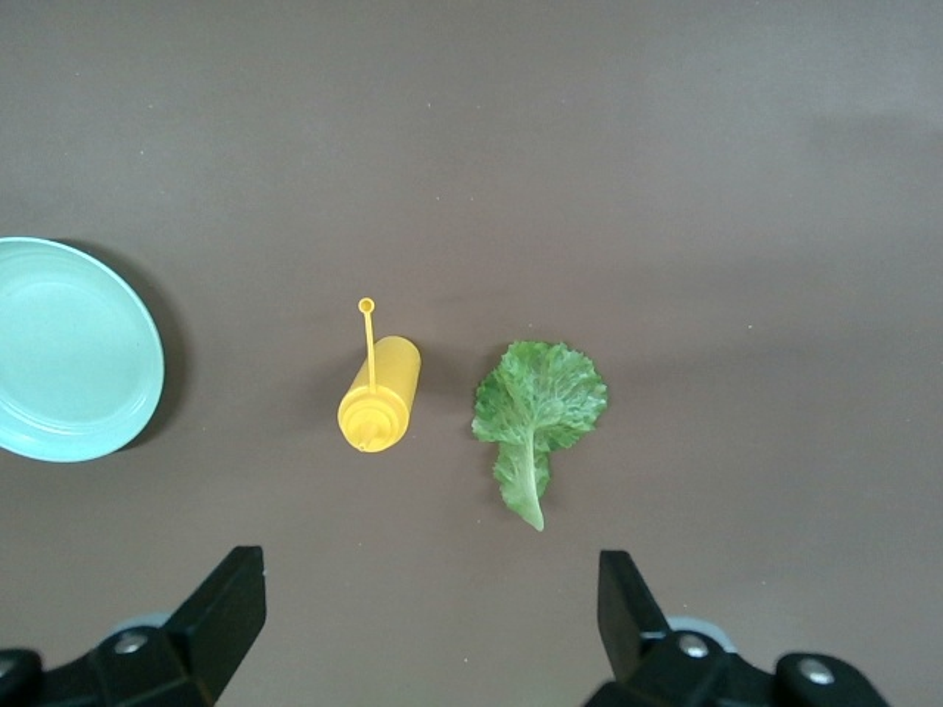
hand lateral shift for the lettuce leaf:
right 6.9 cm
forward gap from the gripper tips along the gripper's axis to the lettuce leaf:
34.7 cm
